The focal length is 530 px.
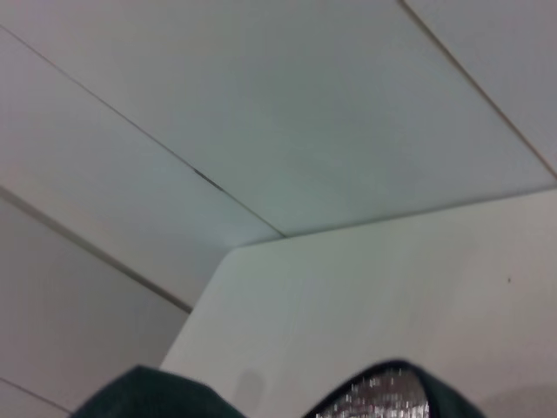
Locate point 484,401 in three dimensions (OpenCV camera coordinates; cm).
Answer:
(12.3, 11.7, 32.8)

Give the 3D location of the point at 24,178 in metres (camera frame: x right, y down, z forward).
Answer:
(-0.519, -0.064, 1.063)

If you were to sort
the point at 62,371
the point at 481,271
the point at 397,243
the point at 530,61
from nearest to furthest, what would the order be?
the point at 530,61
the point at 481,271
the point at 397,243
the point at 62,371

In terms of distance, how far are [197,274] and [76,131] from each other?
1.452 feet

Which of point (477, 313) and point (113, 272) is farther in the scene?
point (113, 272)

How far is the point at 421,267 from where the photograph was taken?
0.45 m

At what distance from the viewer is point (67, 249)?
51.97 inches

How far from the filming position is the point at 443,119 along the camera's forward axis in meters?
0.39

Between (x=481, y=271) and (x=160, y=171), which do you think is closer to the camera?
(x=481, y=271)

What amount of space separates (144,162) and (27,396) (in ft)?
2.97

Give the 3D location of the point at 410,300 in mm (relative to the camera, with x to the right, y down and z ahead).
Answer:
(104, 74, 437)

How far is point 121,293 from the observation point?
1379 millimetres

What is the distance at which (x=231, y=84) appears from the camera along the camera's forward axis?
1.537 ft

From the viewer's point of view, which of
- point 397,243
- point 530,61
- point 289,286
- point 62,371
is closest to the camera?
point 530,61

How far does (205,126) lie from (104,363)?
102.0cm

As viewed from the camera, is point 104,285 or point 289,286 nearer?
point 289,286

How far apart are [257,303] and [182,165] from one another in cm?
19.2

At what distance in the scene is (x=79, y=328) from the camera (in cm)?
133.7

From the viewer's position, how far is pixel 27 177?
3.389 feet

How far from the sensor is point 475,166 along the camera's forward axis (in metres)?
0.42

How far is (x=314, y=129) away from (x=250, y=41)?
0.326 feet

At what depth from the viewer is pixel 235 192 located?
646 mm

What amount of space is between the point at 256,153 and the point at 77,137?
28.8 centimetres
